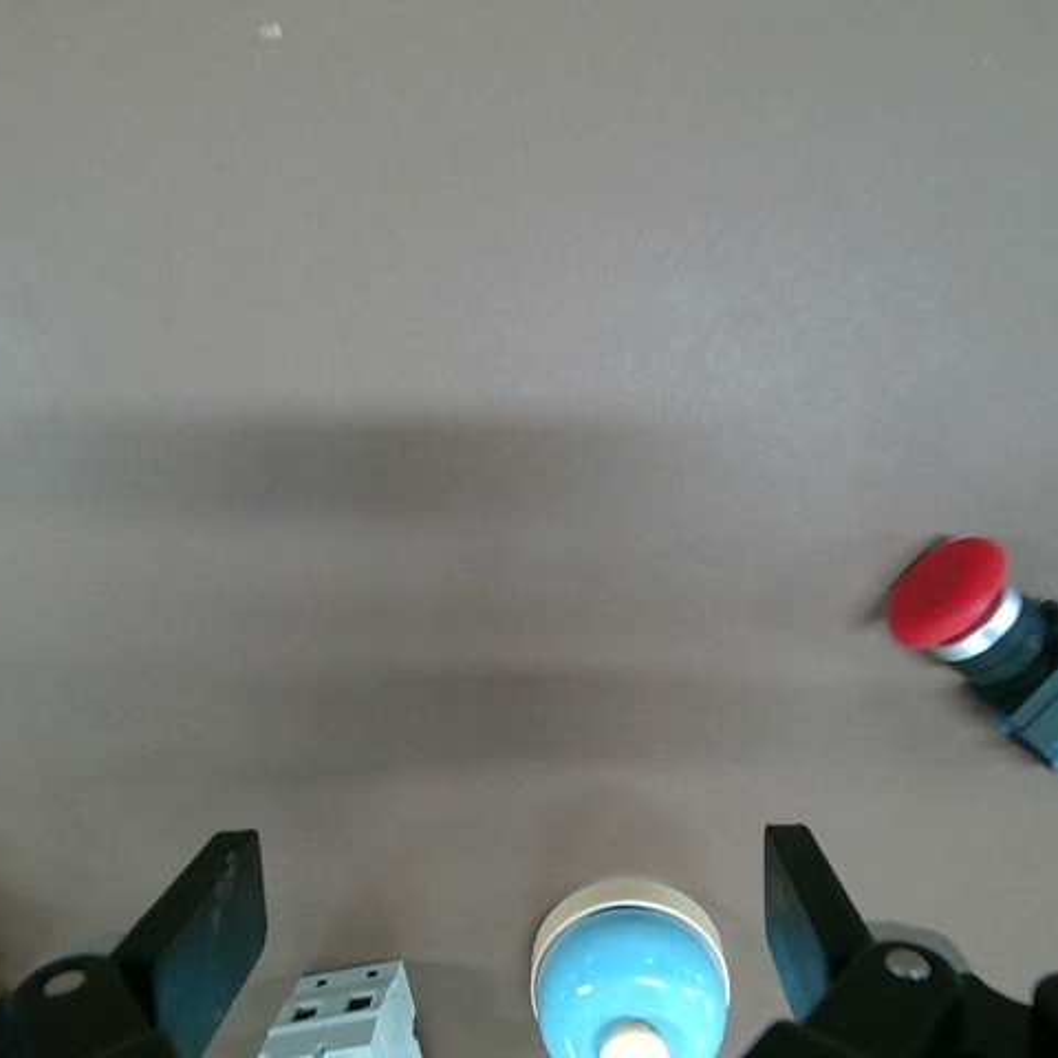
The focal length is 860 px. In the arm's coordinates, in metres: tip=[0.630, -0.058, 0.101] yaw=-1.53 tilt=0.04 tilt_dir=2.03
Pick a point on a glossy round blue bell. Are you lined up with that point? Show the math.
Glossy round blue bell: at (631, 981)
Where the gripper would land: (542, 680)
Gap right in the image ≈ 0.027 m
Gap up in the image ≈ -0.081 m
Image right, in the arm's axes = (cos(yaw), sin(yaw)) = (cos(-1.53), sin(-1.53)) = (0.041, -0.999)
Image up, in the arm's axes = (-sin(yaw), cos(yaw)) = (0.999, 0.041)
Move = gap right · image right + gap up · image up = 0.027 · (0.041, -0.999) + (-0.081) · (0.999, 0.041) = (-0.080, -0.030) m
Target = tip + move = (0.630, -0.058) + (-0.080, -0.030) = (0.550, -0.088) m
Distance to move = √((-0.080)² + (-0.030)²) = 0.085 m
Lined up (within 0.02 m)? 0.085 ≥ 0.02, so no
